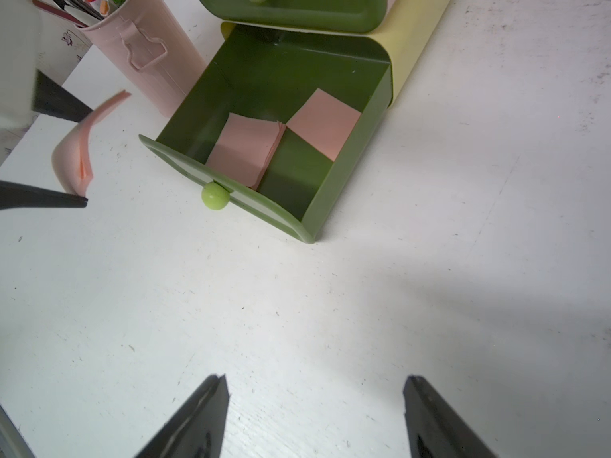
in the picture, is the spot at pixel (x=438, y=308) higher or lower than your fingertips Higher
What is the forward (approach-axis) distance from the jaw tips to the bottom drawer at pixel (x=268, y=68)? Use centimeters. 31.6 cm
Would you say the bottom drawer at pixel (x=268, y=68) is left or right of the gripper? Left
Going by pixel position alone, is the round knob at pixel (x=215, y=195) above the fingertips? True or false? True
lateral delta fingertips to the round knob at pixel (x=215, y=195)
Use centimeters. 8.3 cm left
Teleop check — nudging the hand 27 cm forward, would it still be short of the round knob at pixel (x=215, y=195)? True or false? False
